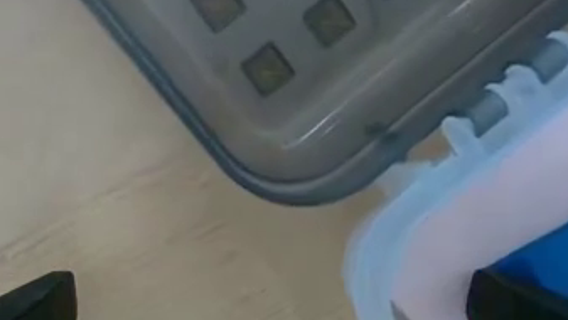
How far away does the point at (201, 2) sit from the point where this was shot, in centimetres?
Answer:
Depth: 12.0 cm.
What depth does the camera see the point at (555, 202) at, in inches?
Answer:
The depth is 4.5 in.
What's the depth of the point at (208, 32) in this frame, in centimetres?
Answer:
I'd say 12.1 cm.
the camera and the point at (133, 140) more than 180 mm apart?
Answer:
No.
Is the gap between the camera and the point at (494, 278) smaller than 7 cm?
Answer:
No.
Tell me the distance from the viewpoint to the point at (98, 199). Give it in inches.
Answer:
Close to 4.7 in.
